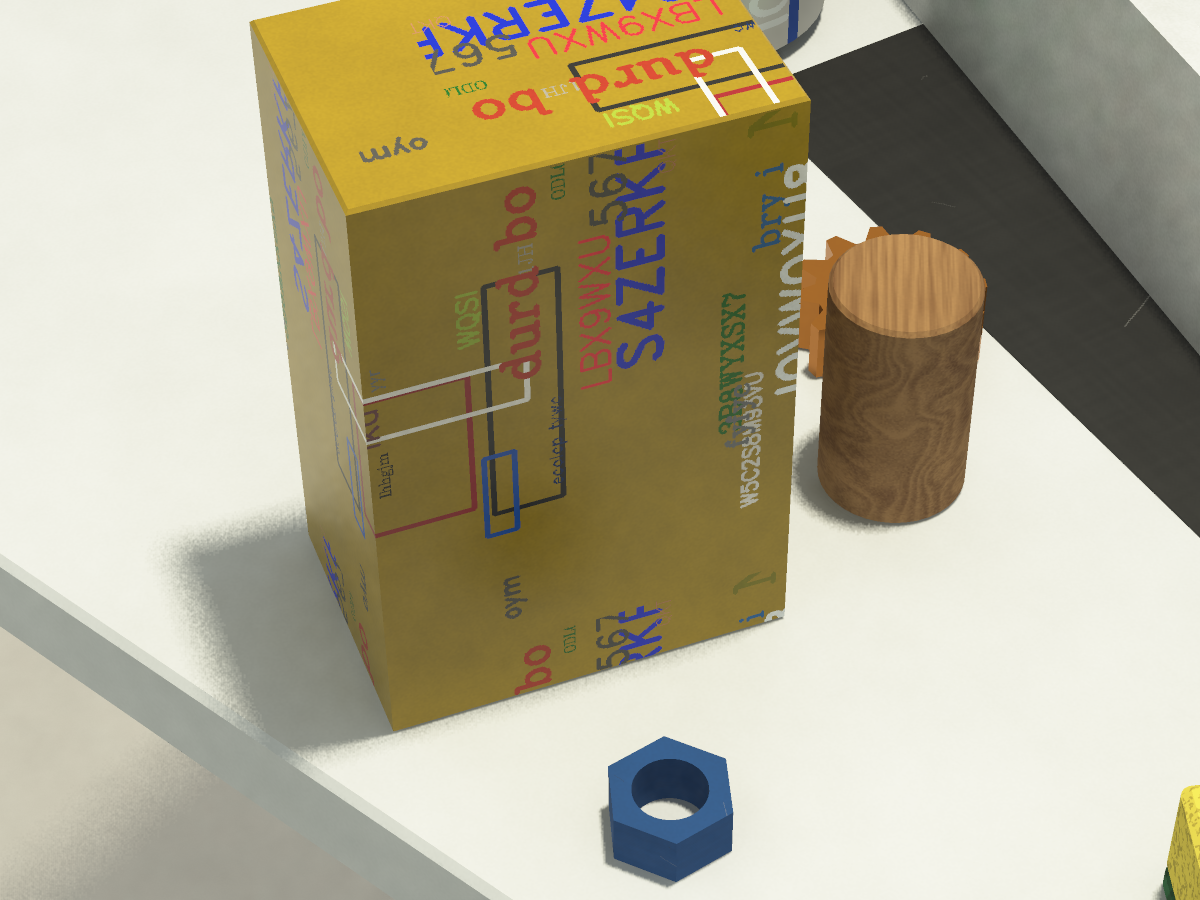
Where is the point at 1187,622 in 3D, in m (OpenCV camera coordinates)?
(0.136, 0.040, 0.679)

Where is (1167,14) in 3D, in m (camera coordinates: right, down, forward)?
(0.140, -0.107, 0.720)

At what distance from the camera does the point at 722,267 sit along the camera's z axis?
0.60m

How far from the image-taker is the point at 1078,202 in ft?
2.57

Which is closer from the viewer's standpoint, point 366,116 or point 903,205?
point 366,116

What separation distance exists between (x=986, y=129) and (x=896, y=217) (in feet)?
0.15

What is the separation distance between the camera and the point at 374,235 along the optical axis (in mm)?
557

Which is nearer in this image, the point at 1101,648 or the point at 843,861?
the point at 843,861

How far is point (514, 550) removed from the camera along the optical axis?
63.1 centimetres

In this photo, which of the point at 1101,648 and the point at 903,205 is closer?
the point at 1101,648

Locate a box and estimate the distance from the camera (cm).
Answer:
[537, 327], 58.9 cm

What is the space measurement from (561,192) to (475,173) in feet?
0.06

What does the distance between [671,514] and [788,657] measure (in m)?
0.05

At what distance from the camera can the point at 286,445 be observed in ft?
2.38

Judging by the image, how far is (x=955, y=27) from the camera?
82.4cm

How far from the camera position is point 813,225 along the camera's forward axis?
0.78 meters

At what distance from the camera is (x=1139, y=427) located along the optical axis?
0.72m

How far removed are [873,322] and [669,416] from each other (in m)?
0.07
